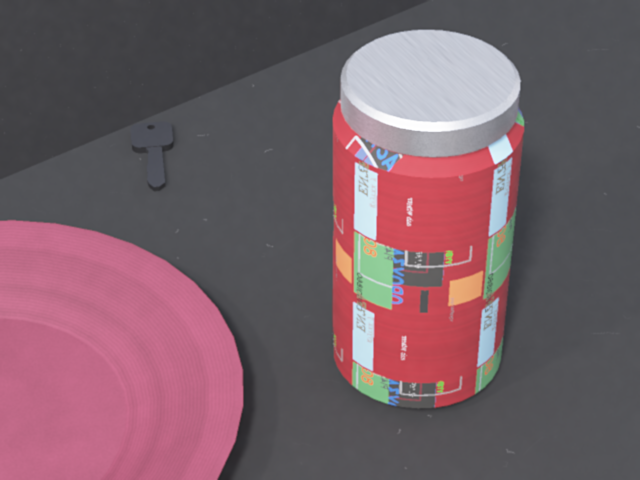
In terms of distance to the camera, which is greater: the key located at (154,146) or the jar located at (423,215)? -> the key
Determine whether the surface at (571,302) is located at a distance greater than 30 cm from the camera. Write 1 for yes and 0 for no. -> 1
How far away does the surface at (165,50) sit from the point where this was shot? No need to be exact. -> around 122 cm
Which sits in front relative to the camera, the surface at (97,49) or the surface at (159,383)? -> the surface at (159,383)
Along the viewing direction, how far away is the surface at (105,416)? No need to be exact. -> around 60 cm
